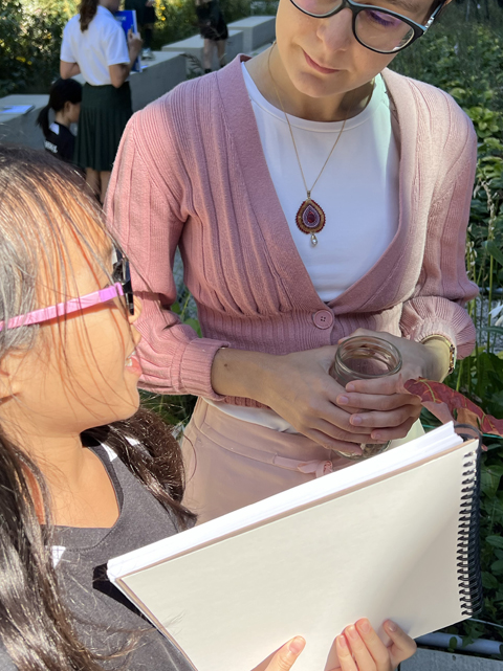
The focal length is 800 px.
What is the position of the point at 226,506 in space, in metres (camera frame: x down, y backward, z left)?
(0.35, -1.62, 0.05)

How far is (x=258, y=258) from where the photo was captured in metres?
1.43

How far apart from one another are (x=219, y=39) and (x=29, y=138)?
5.86m

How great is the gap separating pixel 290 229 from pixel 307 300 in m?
0.14

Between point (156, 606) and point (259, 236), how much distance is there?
74 cm

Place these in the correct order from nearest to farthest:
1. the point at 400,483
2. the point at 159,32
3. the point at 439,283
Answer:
1. the point at 400,483
2. the point at 439,283
3. the point at 159,32

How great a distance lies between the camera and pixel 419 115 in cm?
157

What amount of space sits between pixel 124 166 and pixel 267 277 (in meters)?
0.34

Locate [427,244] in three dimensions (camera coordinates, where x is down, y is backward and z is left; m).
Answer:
(-0.19, -1.65, -0.36)

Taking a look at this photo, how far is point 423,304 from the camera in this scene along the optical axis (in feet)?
5.44

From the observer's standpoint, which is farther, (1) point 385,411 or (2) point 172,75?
(2) point 172,75

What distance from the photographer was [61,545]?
101cm

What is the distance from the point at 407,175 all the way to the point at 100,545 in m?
0.89

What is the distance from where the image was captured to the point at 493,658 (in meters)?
2.50

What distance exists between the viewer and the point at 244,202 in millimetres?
1432

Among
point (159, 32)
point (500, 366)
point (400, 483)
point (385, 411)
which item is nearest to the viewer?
point (400, 483)

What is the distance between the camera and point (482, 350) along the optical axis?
327 centimetres

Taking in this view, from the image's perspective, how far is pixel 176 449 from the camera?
1.39 metres

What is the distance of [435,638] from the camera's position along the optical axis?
2.55m

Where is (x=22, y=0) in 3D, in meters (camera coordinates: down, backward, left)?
(-4.86, -11.49, 3.32)

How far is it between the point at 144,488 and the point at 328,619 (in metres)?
0.36

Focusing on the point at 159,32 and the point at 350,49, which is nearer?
the point at 350,49

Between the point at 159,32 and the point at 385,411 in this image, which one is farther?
the point at 159,32
